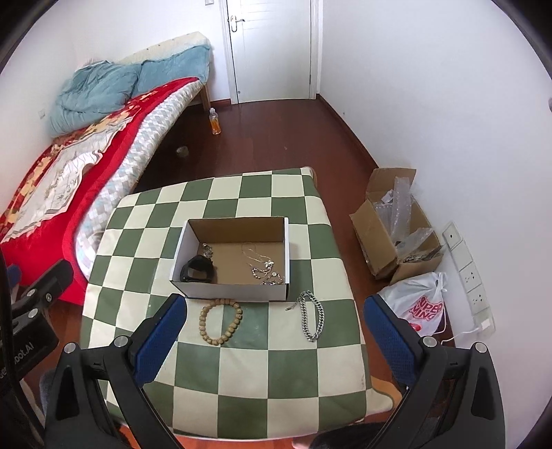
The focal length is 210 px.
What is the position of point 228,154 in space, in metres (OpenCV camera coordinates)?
(-0.302, -0.537, 1.323)

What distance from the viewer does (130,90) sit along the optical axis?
118.2cm

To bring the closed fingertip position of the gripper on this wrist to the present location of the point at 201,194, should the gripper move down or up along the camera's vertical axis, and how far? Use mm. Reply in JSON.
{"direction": "up", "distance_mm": 131}

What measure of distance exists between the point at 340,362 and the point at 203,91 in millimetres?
2277

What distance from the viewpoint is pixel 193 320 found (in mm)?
311

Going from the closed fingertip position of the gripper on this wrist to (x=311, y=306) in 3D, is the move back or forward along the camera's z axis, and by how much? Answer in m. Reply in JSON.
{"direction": "forward", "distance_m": 0.193}

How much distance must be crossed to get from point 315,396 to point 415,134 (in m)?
0.97

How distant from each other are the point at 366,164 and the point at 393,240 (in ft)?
2.12

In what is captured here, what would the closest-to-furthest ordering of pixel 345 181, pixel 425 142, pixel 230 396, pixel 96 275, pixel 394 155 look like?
1. pixel 230 396
2. pixel 96 275
3. pixel 425 142
4. pixel 394 155
5. pixel 345 181

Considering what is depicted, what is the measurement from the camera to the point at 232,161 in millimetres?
1268

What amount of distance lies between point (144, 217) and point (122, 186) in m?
0.24

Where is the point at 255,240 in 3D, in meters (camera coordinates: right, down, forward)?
(-0.035, 0.009, 0.389)

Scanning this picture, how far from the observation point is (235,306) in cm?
31.9

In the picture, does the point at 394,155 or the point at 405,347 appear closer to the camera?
the point at 405,347

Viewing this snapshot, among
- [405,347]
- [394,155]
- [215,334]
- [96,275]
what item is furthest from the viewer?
[394,155]

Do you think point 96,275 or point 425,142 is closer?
point 96,275

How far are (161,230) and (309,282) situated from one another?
0.33 meters

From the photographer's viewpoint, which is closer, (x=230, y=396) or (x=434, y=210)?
(x=230, y=396)

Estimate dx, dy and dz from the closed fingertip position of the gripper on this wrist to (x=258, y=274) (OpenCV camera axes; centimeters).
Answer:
(-2.9, 3.1, 22.7)

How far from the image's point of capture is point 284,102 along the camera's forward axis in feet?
6.24

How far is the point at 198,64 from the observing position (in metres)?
1.28

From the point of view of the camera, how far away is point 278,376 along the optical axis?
0.849ft

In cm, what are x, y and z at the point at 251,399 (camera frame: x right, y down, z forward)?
(-3.3, 23.6, 23.8)

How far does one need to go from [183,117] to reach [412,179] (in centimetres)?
210.6

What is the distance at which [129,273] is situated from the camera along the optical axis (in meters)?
0.36

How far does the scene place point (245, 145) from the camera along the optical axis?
1.38 m

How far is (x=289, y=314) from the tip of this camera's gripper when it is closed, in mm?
207
